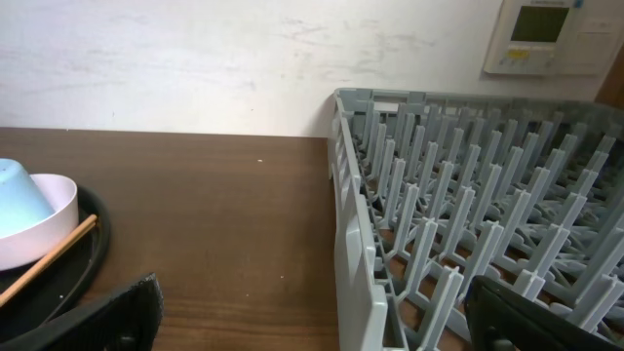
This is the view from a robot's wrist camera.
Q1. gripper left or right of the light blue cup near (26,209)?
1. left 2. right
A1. 2

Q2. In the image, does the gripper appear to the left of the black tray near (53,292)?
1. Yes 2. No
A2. 2

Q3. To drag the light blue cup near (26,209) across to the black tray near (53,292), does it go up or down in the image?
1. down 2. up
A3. 1

